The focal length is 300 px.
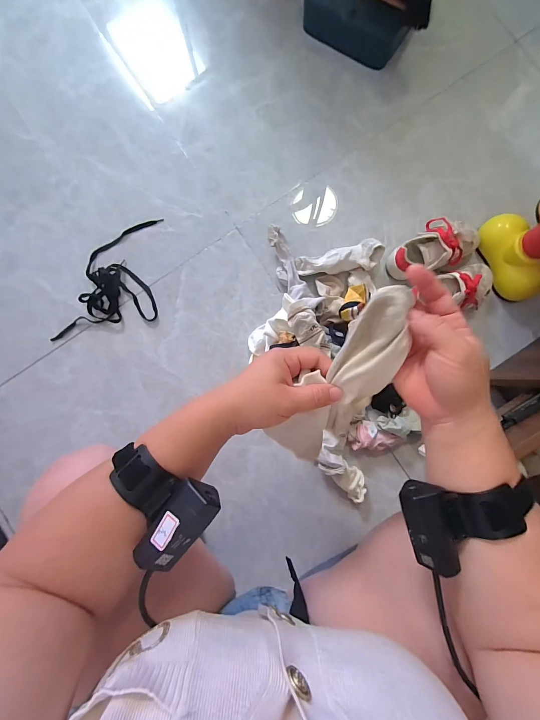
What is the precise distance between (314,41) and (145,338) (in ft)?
2.809

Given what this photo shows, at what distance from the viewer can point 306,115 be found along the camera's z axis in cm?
73.5

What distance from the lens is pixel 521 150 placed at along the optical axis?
0.726 metres

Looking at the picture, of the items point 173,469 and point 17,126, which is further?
point 17,126

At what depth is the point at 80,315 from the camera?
71.0 centimetres

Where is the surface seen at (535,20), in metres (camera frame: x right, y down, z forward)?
(0.665, -0.851, 0.757)

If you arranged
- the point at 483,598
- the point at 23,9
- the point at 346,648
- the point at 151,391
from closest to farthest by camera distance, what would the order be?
the point at 346,648 < the point at 483,598 < the point at 151,391 < the point at 23,9

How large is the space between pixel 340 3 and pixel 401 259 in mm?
598

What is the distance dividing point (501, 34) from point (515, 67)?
0.105 meters

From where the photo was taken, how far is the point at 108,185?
73.0cm

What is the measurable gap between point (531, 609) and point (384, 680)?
0.124 meters

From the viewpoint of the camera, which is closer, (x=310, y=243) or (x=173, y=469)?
(x=173, y=469)

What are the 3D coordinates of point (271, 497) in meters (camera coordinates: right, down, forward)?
(0.004, 0.310, 0.678)

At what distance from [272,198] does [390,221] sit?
0.285 meters

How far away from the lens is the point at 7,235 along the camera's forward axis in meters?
0.740

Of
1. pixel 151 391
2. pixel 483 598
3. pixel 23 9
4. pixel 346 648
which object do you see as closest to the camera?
pixel 346 648

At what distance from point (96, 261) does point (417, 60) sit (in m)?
0.927

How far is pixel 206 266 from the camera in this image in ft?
2.326

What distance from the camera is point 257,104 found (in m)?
0.735

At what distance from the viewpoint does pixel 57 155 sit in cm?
73.8

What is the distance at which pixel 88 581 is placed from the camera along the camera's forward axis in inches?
8.66

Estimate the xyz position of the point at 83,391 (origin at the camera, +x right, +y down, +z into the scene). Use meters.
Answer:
(-0.435, 0.073, 0.704)

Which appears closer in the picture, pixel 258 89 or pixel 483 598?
pixel 483 598
